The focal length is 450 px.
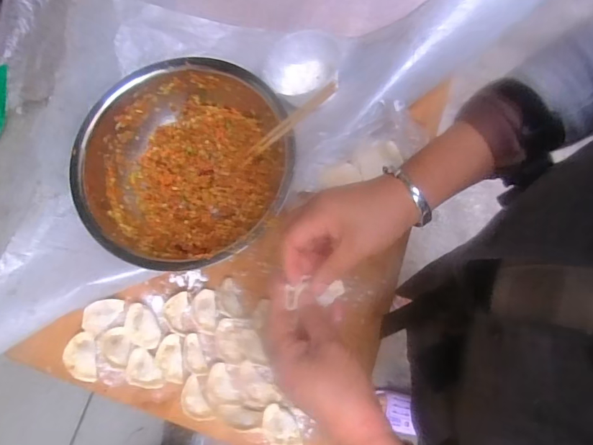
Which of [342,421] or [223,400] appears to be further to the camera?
[223,400]

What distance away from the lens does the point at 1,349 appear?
1.856 ft

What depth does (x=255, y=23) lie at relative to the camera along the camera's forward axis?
2.297ft

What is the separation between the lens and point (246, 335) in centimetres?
57.6

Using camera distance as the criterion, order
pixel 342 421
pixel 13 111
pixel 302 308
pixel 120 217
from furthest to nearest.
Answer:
pixel 120 217 > pixel 13 111 > pixel 302 308 > pixel 342 421

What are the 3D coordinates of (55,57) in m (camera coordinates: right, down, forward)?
(-0.303, -0.207, 0.563)

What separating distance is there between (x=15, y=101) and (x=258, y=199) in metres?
0.31

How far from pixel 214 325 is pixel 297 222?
0.856 ft

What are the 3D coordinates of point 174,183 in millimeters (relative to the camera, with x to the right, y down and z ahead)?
(-172, -54, 631)

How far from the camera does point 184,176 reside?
0.64m

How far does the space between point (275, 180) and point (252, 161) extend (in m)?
0.05

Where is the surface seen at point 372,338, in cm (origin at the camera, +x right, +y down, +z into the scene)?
(9.7, 14.8, 57.1)

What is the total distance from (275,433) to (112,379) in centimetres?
22.6

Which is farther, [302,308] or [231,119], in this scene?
[231,119]

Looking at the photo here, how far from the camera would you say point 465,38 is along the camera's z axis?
57.5 cm

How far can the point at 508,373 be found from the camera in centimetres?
24.9

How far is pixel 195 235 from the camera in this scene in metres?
0.59

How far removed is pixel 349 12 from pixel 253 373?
56.5 centimetres

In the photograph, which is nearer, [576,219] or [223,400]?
[576,219]

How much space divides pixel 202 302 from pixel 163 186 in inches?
6.86

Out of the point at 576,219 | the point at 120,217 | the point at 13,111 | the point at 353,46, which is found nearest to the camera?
the point at 576,219

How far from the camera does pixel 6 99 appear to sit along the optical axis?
51.0 centimetres

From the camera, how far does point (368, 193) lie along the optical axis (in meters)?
0.38
